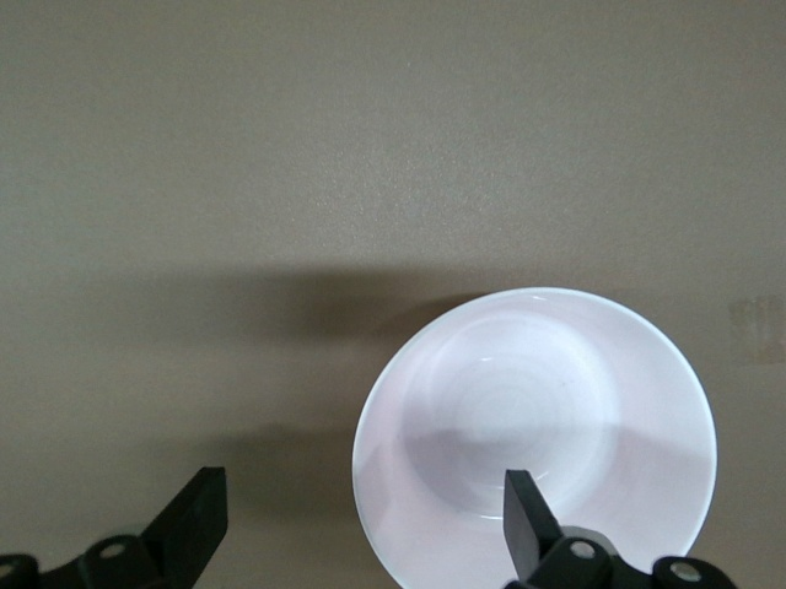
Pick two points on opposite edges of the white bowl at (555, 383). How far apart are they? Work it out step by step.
True span ≈ 12.3 cm
Opposite edges: (353, 456), (710, 415)
Span in the image = √((710 − 353)² + (456 − 415)²) = 359 px
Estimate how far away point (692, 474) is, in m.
0.164
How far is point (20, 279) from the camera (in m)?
0.185
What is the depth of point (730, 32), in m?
0.173
